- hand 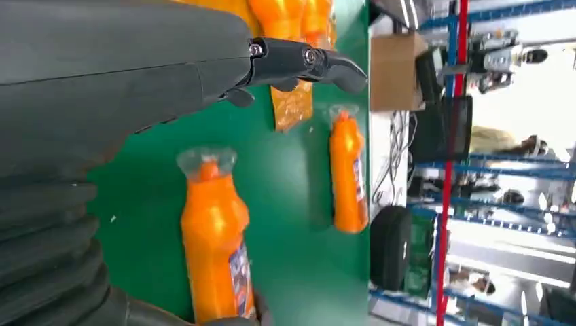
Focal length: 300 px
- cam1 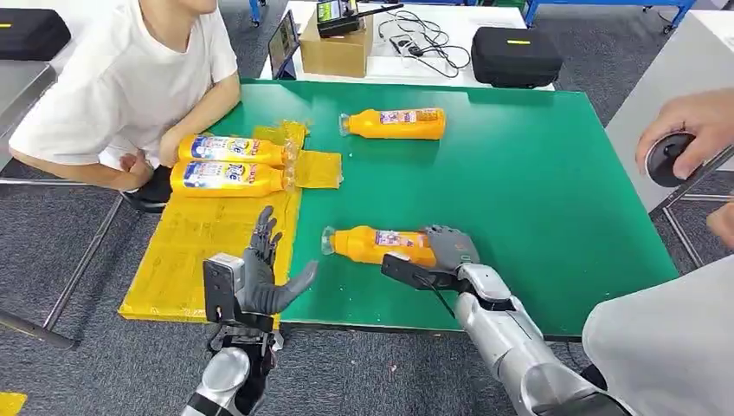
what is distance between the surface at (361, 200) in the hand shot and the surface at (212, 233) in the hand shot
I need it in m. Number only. 0.391
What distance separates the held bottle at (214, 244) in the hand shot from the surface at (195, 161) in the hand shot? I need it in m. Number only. 0.093
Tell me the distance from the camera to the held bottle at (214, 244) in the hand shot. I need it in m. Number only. 0.319
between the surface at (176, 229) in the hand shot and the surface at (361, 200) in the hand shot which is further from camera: surface at (361, 200) in the hand shot
